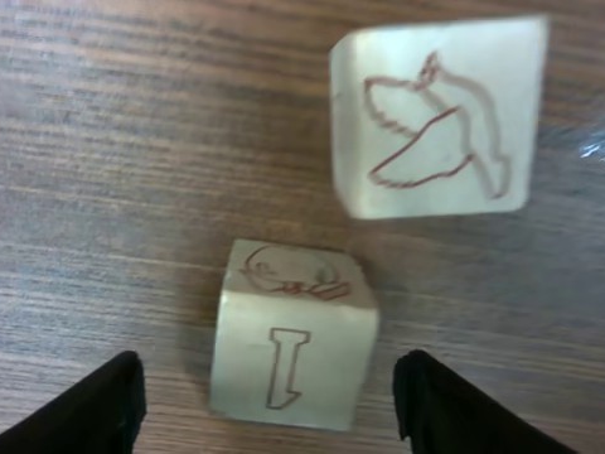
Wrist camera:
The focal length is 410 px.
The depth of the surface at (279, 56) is 0.090 m.
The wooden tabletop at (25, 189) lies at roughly 0.096 m from the camera.
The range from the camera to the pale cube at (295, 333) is 0.078 m.
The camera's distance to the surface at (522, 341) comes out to 0.116 m.
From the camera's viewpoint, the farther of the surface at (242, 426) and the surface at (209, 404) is the surface at (242, 426).
